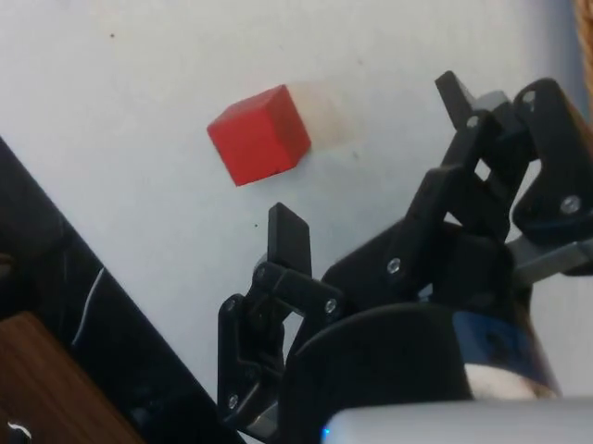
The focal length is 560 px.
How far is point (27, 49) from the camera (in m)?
0.46
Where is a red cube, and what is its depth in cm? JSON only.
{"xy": [260, 138], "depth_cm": 38.3}
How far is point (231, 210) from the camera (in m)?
0.48
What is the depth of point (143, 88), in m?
0.45
